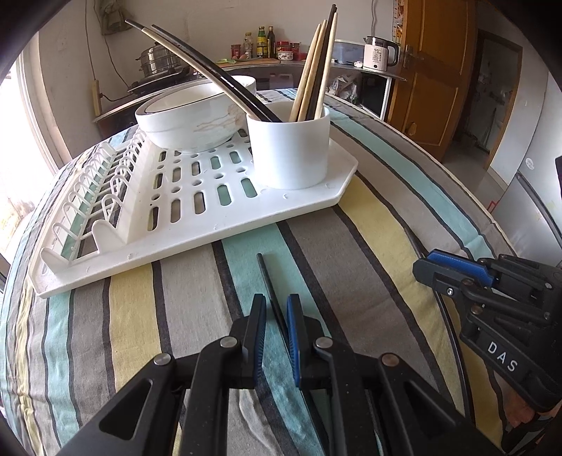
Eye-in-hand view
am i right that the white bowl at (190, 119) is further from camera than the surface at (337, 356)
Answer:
Yes.
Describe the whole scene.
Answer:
A white dish rack with a bowl and a holder of chopsticks sits on a table with a striped cover. Black gripper fingers reach in from the bottom and right, near a dark stick lying on the table. Behind the table is a kitchen area with a counter, bottles, a pot and a wooden door.
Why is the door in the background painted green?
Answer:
The door isn't green; it is brown wood.
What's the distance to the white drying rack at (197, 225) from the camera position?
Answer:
15.7 cm.
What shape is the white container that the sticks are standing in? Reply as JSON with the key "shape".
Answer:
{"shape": "cylindrical"}
